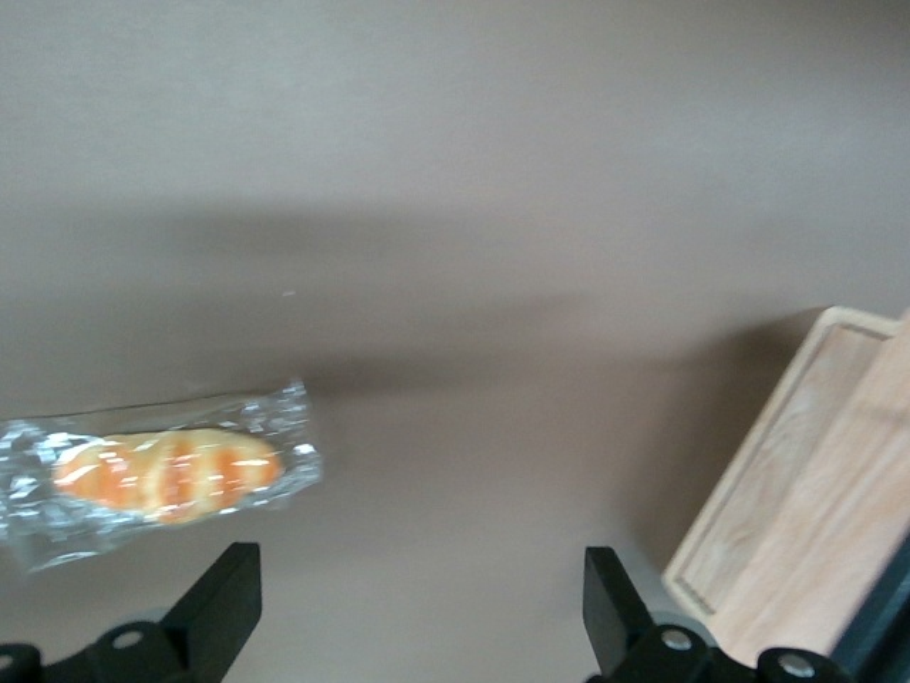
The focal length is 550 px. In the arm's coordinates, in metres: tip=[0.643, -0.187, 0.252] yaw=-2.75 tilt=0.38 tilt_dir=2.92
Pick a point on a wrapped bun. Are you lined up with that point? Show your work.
Wrapped bun: pixel (164, 474)
Spot straight below the gripper: (324, 294)
Offset right in the image ≈ -0.122 m
Offset up in the image ≈ -0.107 m
Image right, in the arm's axes = (cos(yaw), sin(yaw)) = (cos(-2.75), sin(-2.75)) = (-0.924, -0.382)
Image up, in the arm's axes = (-sin(yaw), cos(yaw)) = (0.382, -0.924)
Move = offset right · image right + offset up · image up = -0.122 · (-0.924, -0.382) + (-0.107) · (0.382, -0.924) = (0.072, 0.145) m
Goal = tip + move = (0.643, -0.187) + (0.072, 0.145) = (0.715, -0.042) m
Distance to move = √(0.072² + 0.145²) = 0.162 m
Lined up (within 0.02 m)? 0.162 ≥ 0.02, so no
